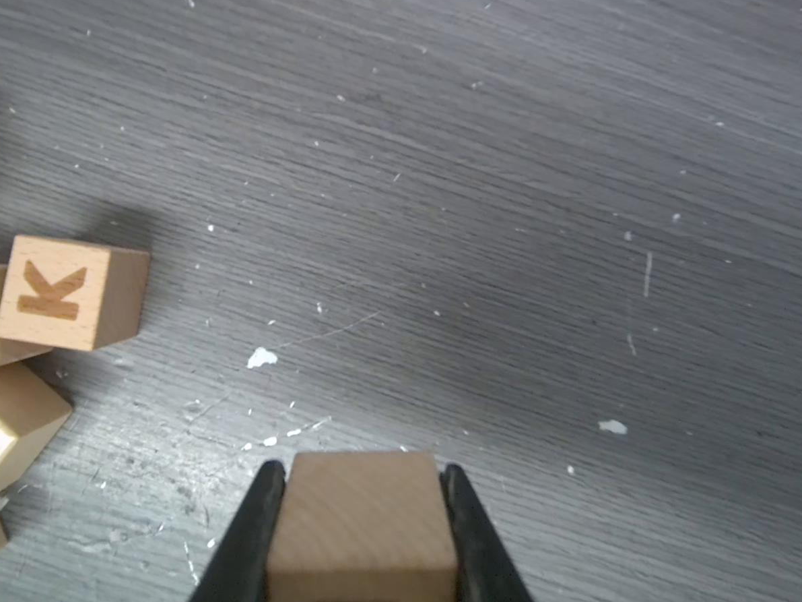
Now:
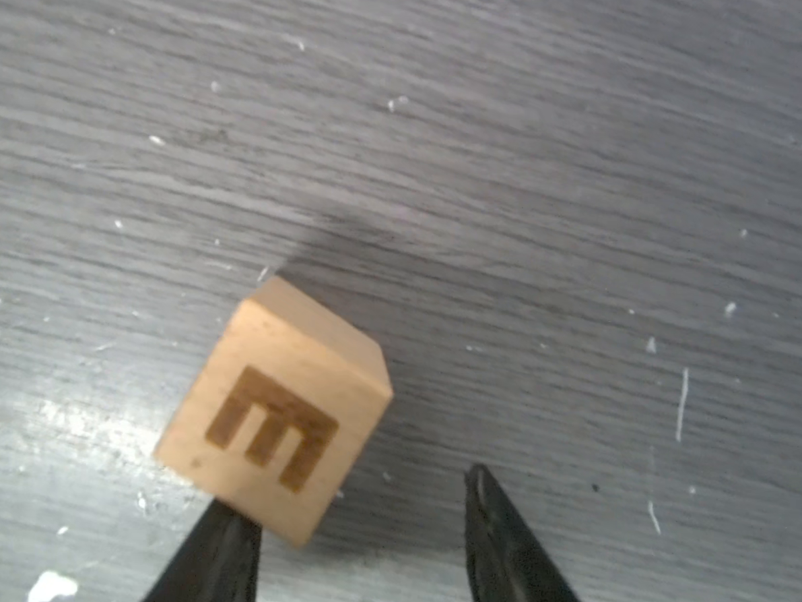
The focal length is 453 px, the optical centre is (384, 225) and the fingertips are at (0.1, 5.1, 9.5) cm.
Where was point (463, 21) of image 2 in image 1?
[516, 42]
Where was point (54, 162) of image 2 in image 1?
[283, 107]
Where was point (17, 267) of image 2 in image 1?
[258, 164]
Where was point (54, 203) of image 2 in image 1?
[282, 129]
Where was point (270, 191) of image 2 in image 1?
[402, 130]
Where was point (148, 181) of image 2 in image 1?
[334, 120]
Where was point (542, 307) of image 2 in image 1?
[561, 208]
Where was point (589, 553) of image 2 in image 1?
[590, 364]
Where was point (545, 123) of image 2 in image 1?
[562, 100]
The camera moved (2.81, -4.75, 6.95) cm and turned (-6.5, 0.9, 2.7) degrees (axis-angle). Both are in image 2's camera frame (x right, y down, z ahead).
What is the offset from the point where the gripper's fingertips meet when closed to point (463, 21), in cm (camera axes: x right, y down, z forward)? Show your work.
In image 1: (516, 42)
Lens distortion: small, but non-square pixels can throw off triangulation
Depth ≈ 10.4 cm
Right of the camera ≈ 1.8 cm
Down from the camera ≈ -4.4 cm
From the fingertips = (right, down, depth) - fingertips = (1.8, -4.4, 10.4) - (0.1, 5.1, 9.5) = (1.7, -9.5, 0.9) cm
Between the fingers? no
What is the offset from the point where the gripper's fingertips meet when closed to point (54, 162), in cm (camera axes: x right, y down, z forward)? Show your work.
In image 1: (283, 107)
Lens distortion: small
With the camera's turn undone = (283, 107) rotated by (6.5, -0.9, -2.7) degrees = (265, 55)
Parallax in x = 265 - 54 = 211 px
Pixels from centre = 265 - 384 = -119 px
Depth = (focal length * move right - pixels from centre * move ahead) / parallax = (453 * 2.81 - (-119) * 6.95) / 211 = (1272.93 - (-827.05)) / 211 = 2099.98 / 211 = 10.0 cm
Right of the camera = (x - centre x) * depth / focal length = (54 - 384) * 10.0 / 453 = -7.3 cm
Down from the camera = (y - centre y) * depth / focal length = (162 - 225) * 10.0 / 453 = -1.4 cm
From the fingertips = (right, down, depth) - fingertips = (-7.3, -1.4, 10.0) - (0.1, 5.1, 9.5) = (-7.4, -6.5, 0.5) cm
Between the fingers? no
